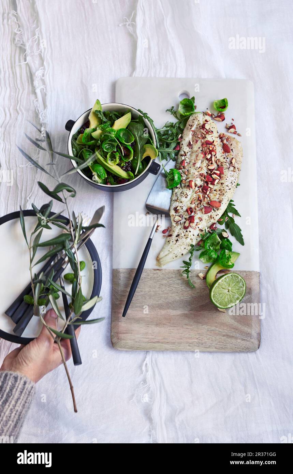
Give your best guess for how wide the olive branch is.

10.1cm

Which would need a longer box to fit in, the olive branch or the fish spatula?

The olive branch

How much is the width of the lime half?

5.6cm

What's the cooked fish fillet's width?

7.8cm

